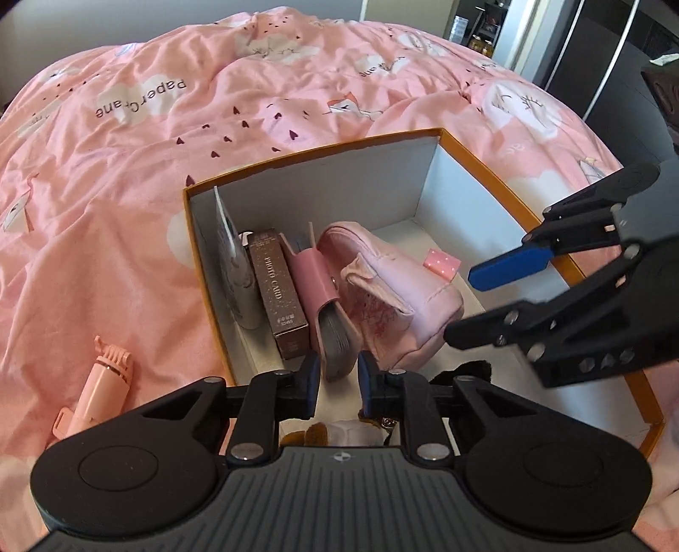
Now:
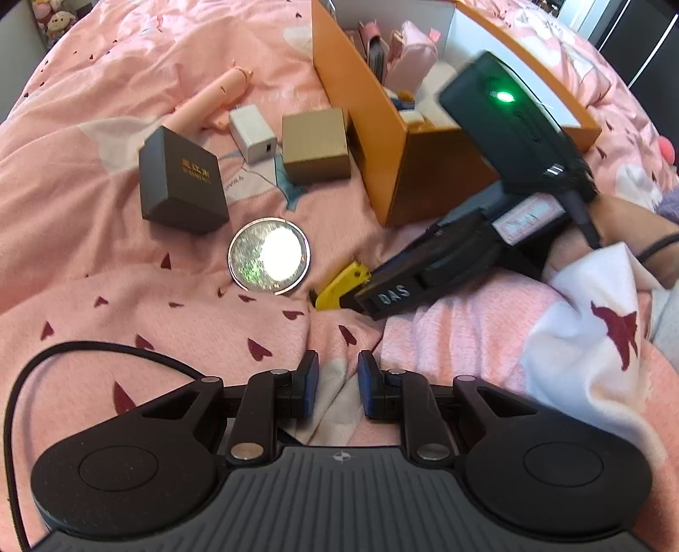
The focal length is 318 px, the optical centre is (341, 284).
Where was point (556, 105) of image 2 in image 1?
hidden
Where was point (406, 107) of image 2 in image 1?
hidden
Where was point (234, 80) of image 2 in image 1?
[107, 394]
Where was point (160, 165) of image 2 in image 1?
out of view
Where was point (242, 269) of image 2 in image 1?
out of view
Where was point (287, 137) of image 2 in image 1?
hidden
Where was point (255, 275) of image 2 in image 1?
out of view
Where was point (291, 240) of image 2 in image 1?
out of view
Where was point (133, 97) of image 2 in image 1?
[0, 421]
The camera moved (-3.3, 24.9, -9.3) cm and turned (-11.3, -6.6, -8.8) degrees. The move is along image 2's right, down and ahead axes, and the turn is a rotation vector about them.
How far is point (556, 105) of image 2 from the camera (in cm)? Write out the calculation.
Match in image 1: hidden, so can't triangulate
Depth by eye ≈ 24.6 cm
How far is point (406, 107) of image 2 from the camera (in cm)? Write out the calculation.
Match in image 1: hidden, so can't triangulate
Depth by eye ≈ 25.5 cm
